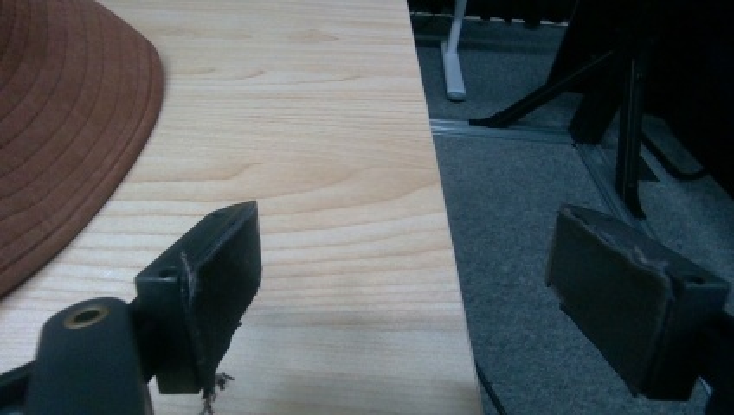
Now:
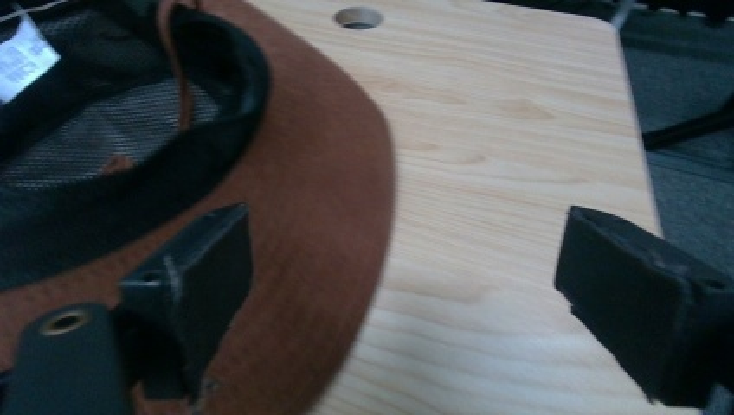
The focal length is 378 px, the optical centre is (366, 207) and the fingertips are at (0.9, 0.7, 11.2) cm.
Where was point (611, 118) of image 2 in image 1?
[393, 35]
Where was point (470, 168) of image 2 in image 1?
[247, 81]
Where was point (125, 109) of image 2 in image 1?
out of view
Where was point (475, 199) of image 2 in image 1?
[248, 102]
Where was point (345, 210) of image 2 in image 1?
[89, 120]
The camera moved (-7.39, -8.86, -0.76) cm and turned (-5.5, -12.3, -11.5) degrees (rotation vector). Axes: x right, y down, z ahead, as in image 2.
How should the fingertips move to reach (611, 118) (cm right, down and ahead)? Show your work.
In image 1: (393, 35)
Lens distortion: small
Corrected for the turn = (393, 35) rotated by (5.5, 12.3, 11.5) degrees = (522, -3)
Parallax in y = -3 - 118 = -121 px
Pixels from centre = -3 - 207 = -210 px
Depth = (focal length * move down - pixels from centre * move ahead) / parallax = (378 * (-8.86) - (-210) * (-0.76)) / (-121) = (-3349.08 - 159.6) / (-121) = -3508.68 / (-121) = 29.0 cm
Right of the camera: about 19.1 cm
Down from the camera: about -6.9 cm
From the fingertips = (right, down, depth) - fingertips = (19.1, -6.9, 29.0) - (0.9, 0.7, 11.2) = (18.2, -7.6, 17.8) cm
Between the fingers? no
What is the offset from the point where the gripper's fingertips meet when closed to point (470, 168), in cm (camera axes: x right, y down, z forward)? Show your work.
In image 1: (247, 81)
Lens distortion: small
Corrected for the turn = (247, 81) rotated by (5.5, 12.3, 11.5) degrees = (359, 31)
Parallax in y = 31 - 168 = -137 px
Pixels from centre = 31 - 207 = -176 px
Depth = (focal length * move down - pixels from centre * move ahead) / parallax = (378 * (-8.86) - (-176) * (-0.76)) / (-137) = (-3349.08 - 133.76) / (-137) = -3482.84 / (-137) = 25.4 cm
Right of the camera = (x - centre x) * depth / focal length = (470 - 366) * 25.4 / 378 = 7.0 cm
Down from the camera = (y - centre y) * depth / focal length = (168 - 207) * 25.4 / 378 = -2.6 cm
From the fingertips = (right, down, depth) - fingertips = (7.0, -2.6, 25.4) - (0.9, 0.7, 11.2) = (6.1, -3.3, 14.2) cm
Between the fingers? no
